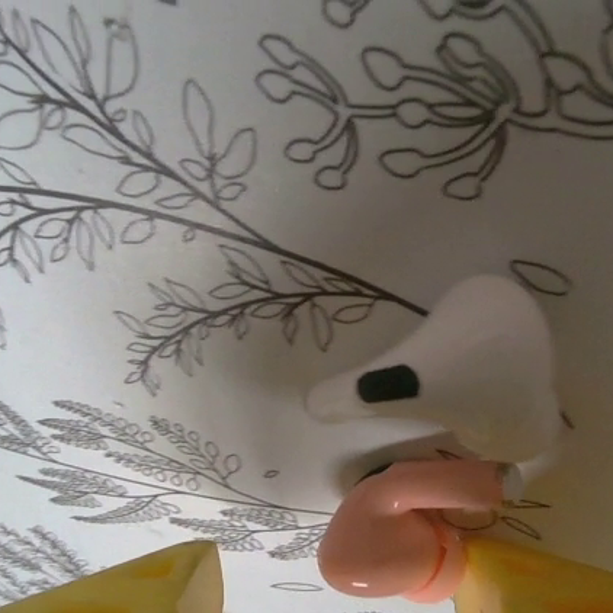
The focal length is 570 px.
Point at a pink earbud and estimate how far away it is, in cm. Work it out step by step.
Position in the image: (390, 544)
Opposite edges: (404, 596), (417, 460)
Span in pixels = √((417 - 404)² + (596 - 460)²) = 137 px
Physical span ≈ 2.0 cm
Depth = focal length · physical span / span in pixels = 570 · 2.0 / 137 = 8.3 cm
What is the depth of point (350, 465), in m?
0.087
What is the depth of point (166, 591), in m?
0.073
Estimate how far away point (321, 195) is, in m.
0.062
